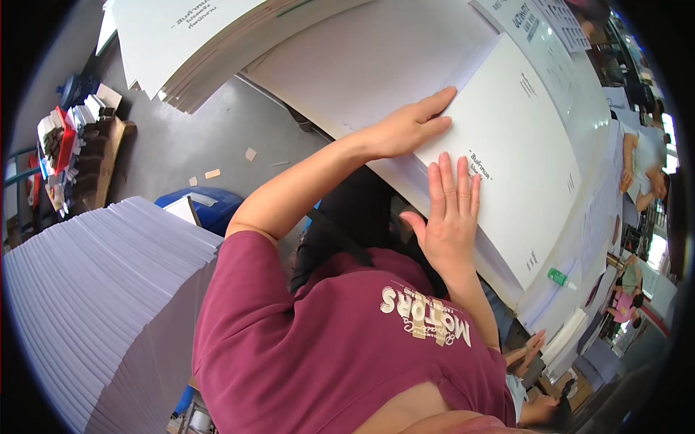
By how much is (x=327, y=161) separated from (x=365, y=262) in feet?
0.714

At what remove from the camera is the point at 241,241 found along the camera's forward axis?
0.246m

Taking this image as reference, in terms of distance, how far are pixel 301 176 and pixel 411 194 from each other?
196mm

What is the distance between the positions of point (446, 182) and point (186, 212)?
2.144ft

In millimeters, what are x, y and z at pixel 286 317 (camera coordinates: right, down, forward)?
(-51, 83, 179)

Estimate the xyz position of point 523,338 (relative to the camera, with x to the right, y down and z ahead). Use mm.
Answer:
(2529, 1625, 2062)

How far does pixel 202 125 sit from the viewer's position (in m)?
0.933

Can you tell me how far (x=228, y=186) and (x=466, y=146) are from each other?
110.0 cm

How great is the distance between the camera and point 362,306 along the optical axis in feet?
0.702

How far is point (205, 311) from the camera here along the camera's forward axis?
17.0cm

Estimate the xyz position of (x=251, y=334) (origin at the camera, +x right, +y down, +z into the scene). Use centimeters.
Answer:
(-7.0, 8.4, 14.4)

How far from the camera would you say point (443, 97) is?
235 mm

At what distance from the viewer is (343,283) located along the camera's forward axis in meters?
0.243

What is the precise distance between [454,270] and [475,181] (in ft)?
0.426

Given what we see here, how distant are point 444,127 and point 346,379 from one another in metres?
0.285

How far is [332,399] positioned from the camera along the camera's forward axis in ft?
0.412

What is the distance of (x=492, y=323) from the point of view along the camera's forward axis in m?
0.315

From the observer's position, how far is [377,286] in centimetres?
24.7
